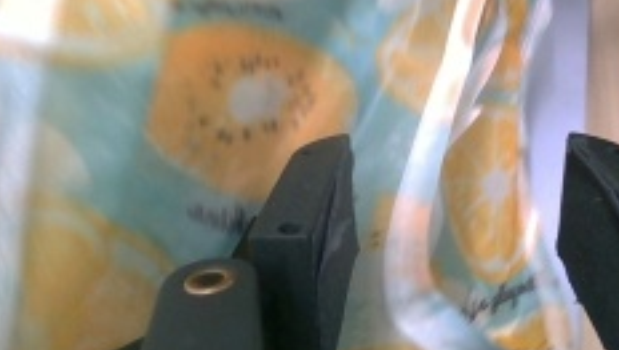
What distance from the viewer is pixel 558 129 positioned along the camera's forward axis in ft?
0.75

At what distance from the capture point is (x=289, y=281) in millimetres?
73

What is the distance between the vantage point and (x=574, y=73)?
9.91 inches

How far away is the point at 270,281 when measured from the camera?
74 millimetres

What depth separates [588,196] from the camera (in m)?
0.08

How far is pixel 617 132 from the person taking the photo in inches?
9.16

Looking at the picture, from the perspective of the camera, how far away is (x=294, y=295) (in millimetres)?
74
